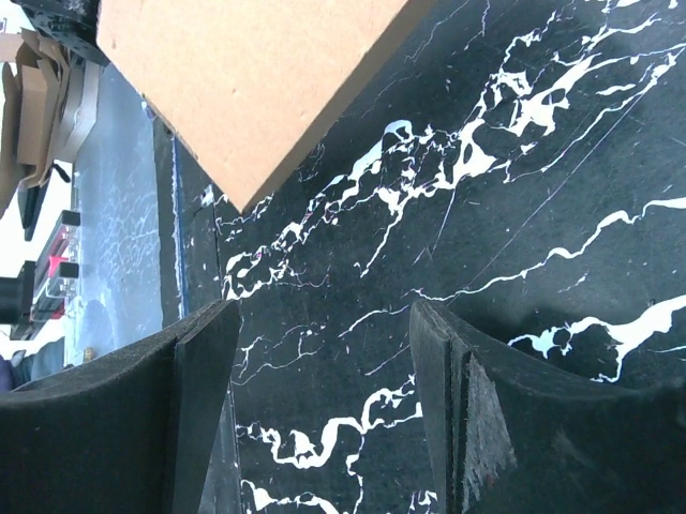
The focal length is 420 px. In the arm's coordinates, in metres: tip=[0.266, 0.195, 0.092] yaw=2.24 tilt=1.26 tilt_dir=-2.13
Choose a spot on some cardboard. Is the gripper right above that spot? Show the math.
Cardboard: at (301, 66)
Where the gripper would land: (440, 321)
Gap right in the image ≈ -0.022 m
Gap up in the image ≈ 0.114 m
Image right, in the arm's axes = (cos(yaw), sin(yaw)) = (cos(2.24), sin(2.24)) = (-0.620, 0.784)
Image up, in the arm's axes = (-sin(yaw), cos(yaw)) = (-0.784, -0.620)
Move = gap right × image right + gap up × image up = -0.022 × (-0.620, 0.784) + 0.114 × (-0.784, -0.620) = (-0.076, -0.088) m
New position = tip + move = (0.266, 0.195) + (-0.076, -0.088) = (0.190, 0.107) m
Distance to move = √((-0.076)² + (-0.088)²) = 0.116 m
Lined up (within 0.02 m)? 0.116 ≥ 0.02, so no
